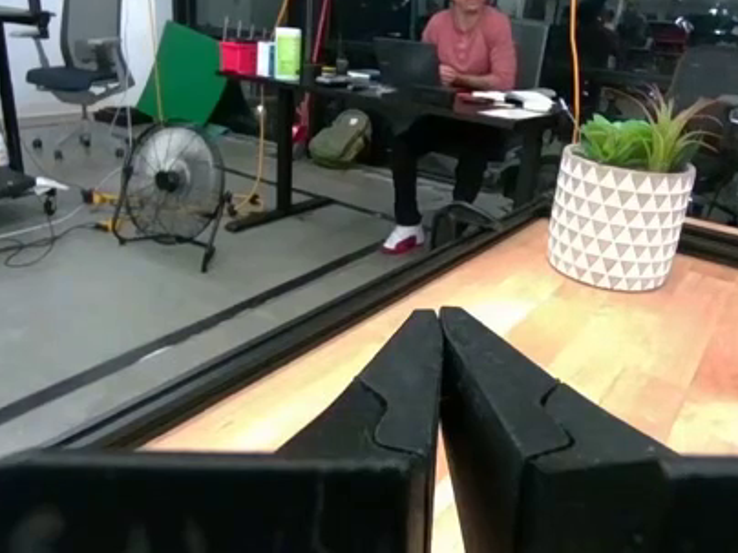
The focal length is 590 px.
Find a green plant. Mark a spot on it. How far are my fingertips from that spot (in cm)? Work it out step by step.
Where the fingertips would meet: at (439, 334), depth ≈ 11.0 cm
Green plant: at (654, 143), depth ≈ 58.1 cm
Forward = object depth − fingertip depth = 58.1 − 11.0 = 47.1 cm
Right of the fingertips ≈ 25.6 cm
Down from the fingertips ≈ -10.6 cm
Distance = √(forward² + right² + down²) = √(47.1² + 25.6² + (-10.6)²) = 54.6 cm
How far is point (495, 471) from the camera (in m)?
0.068
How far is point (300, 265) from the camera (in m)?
2.584
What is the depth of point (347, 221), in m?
3.144
